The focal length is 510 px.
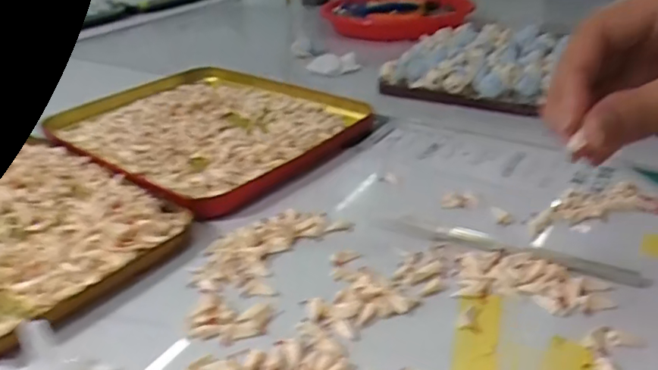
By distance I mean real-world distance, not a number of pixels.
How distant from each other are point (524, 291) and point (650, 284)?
65 millimetres

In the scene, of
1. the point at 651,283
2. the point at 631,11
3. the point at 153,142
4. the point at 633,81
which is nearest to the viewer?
the point at 631,11

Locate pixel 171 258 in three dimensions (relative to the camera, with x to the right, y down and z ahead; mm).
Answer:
(-91, 43, 297)

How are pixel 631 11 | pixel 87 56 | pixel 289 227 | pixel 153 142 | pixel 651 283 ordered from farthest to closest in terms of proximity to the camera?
pixel 87 56 → pixel 153 142 → pixel 289 227 → pixel 651 283 → pixel 631 11

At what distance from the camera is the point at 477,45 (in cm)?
55.2

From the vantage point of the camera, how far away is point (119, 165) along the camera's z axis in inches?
15.00

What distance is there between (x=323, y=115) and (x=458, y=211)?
0.176m

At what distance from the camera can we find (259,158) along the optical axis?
391mm

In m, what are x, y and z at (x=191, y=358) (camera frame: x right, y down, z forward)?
(-0.063, 0.079, 0.234)

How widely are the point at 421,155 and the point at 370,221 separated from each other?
0.102m

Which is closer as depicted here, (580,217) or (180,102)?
(580,217)

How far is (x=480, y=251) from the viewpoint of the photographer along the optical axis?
0.288 meters

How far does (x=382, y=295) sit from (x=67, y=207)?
0.732ft

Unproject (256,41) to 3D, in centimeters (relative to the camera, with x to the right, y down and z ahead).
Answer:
(-15.6, -30.9, 110.5)

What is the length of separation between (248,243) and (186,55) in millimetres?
1077

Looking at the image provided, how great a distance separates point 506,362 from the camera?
0.740ft

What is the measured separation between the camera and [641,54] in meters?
0.214

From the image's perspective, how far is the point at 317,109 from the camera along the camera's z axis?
48.2 centimetres

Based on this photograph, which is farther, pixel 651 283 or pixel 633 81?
pixel 651 283

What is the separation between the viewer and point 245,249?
297 mm

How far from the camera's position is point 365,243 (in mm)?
306

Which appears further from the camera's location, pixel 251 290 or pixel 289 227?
pixel 289 227

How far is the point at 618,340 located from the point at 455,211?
125 mm
